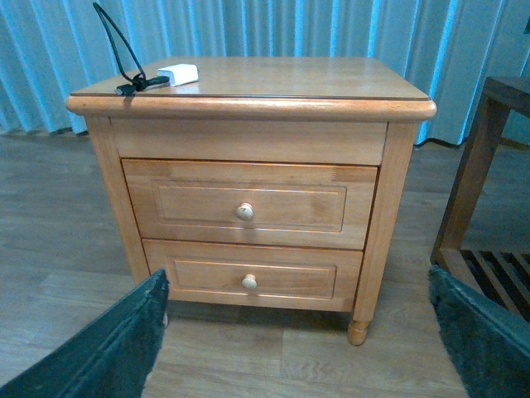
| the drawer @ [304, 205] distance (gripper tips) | 40 cm |
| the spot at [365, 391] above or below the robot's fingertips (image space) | below |
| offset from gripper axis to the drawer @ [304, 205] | right 5 cm / down 18 cm |
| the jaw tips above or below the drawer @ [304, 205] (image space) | below |
